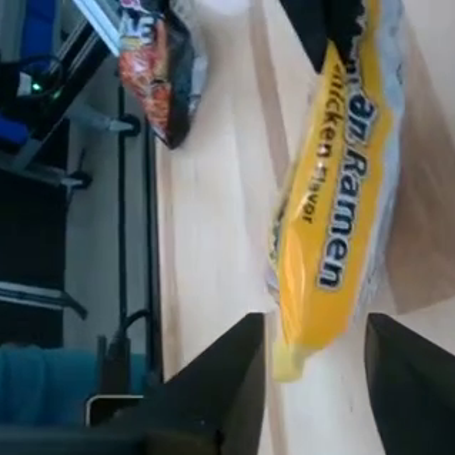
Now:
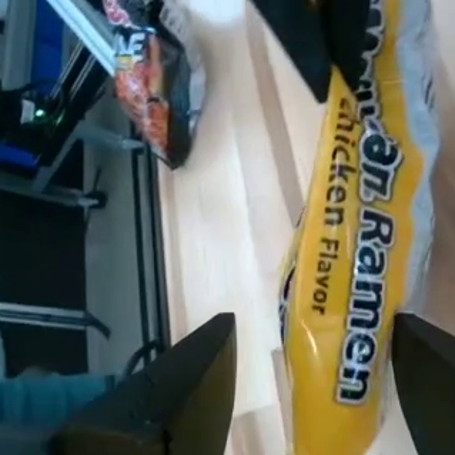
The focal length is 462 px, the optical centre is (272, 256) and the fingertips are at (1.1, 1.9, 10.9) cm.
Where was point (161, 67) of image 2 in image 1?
[167, 51]
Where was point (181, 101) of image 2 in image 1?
[184, 85]
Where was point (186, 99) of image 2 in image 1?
[188, 83]
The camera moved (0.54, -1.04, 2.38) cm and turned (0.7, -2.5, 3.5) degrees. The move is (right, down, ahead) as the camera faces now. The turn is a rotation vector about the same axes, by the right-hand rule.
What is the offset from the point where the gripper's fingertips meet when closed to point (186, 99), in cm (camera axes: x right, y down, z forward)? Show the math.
Match in image 1: (188, 83)
Lens distortion: small
With the camera's turn undone = (188, 83) rotated by (-0.7, 2.5, -3.5) degrees = (199, 95)
Parallax in x = 199 - 186 = 13 px
Pixels from centre = 199 - 272 = -73 px
Depth = (focal length * move right - pixels from centre * move ahead) / parallax = (462 * 0.54 - (-73) * 2.38) / 13 = (249.48 - (-173.74)) / 13 = 423.22 / 13 = 32.6 cm
Right of the camera = (x - centre x) * depth / focal length = (186 - 272) * 32.6 / 462 = -6.1 cm
Down from the camera = (y - centre y) * depth / focal length = (99 - 256) * 32.6 / 462 = -11.1 cm
From the fingertips = (right, down, depth) - fingertips = (-6.1, -11.1, 32.6) - (1.1, 1.9, 10.9) = (-7.2, -13.0, 21.7) cm
Between the fingers? no
